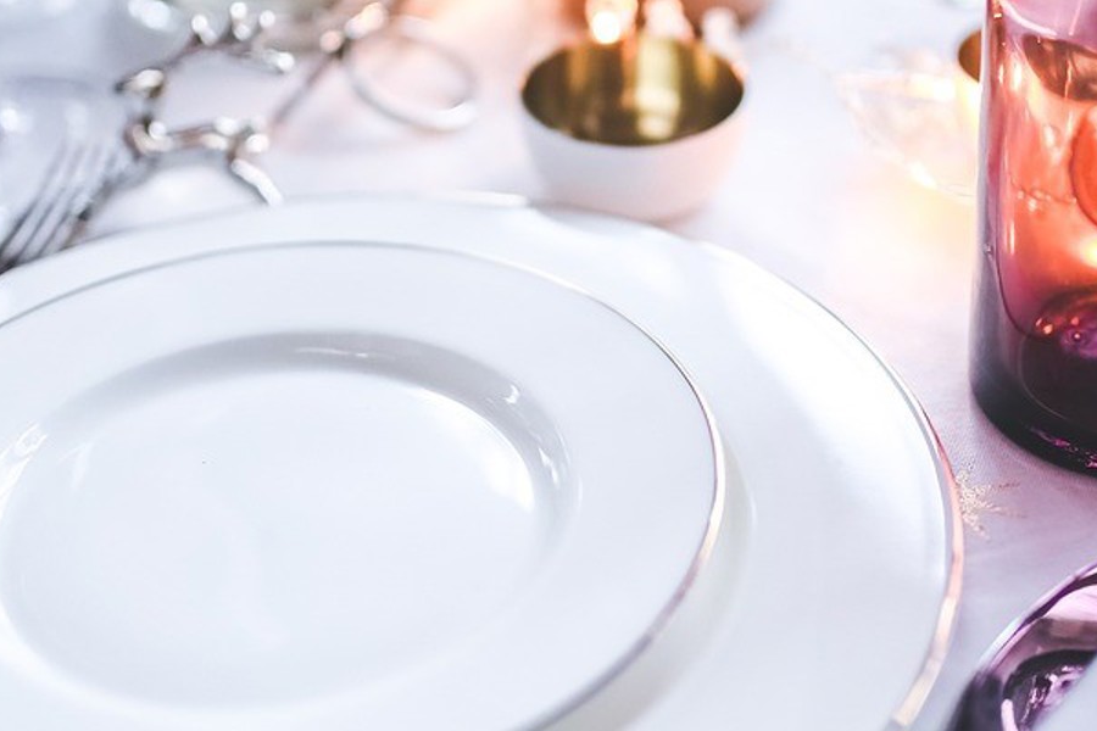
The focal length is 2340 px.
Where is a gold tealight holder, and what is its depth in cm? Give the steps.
Pixel: (634, 124)
Opposite edges: (525, 127), (739, 122)
Size in the image = √((739 − 525)² + (127 − 122)²) = 214 px
True size ≈ 5.8 cm
Depth = focal length × true size ÷ size in the image = 2340 × 5.8 ÷ 214 = 63.4 cm
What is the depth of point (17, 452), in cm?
50.3
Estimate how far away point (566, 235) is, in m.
0.572
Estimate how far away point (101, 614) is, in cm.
46.7
